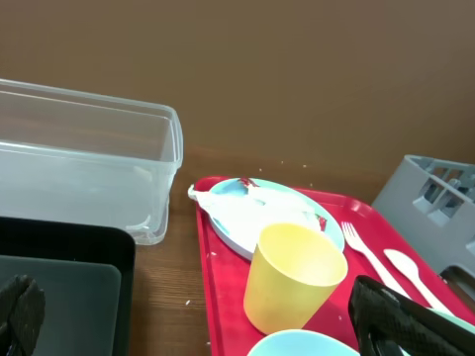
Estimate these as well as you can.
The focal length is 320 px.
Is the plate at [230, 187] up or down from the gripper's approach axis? To aim directly at the plate at [230, 187], the end effector must shift, in its own frame, down.
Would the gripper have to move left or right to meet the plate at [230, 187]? Easy: right.
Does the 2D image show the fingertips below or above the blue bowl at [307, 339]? The fingertips appear above the blue bowl at [307, 339] in the 2D image.
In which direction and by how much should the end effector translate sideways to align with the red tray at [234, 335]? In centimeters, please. I'd say 3.3 centimeters to the right.
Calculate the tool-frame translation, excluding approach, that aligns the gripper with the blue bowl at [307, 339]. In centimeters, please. You'd move 8.4 centimeters to the right and 14.2 centimeters down.
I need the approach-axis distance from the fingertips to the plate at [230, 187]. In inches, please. 13.8 inches along the approach axis.
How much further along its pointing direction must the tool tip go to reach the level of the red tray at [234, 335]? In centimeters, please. 12.0 centimeters.
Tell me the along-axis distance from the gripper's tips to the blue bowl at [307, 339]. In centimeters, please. It's 9.2 centimeters.
